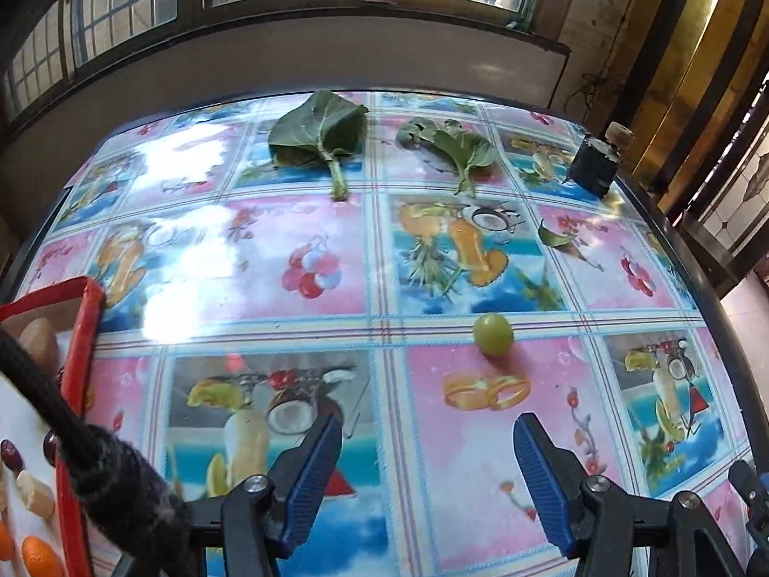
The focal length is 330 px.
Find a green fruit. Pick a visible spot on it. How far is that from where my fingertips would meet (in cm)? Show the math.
Where the fingertips would meet: at (426, 417), depth ≈ 13.1 cm
Green fruit: at (492, 330), depth ≈ 18.8 cm
Ahead = object depth - fingertip depth = 18.8 - 13.1 = 5.7 cm
Right of the fingertips ≈ 3.7 cm
Down from the fingertips ≈ -3.5 cm
Straight-line distance = √(ahead² + right² + down²) = √(5.7² + 3.7² + (-3.5)²) = 7.6 cm
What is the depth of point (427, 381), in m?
0.186
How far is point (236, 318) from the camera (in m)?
0.183
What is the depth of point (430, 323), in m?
0.206
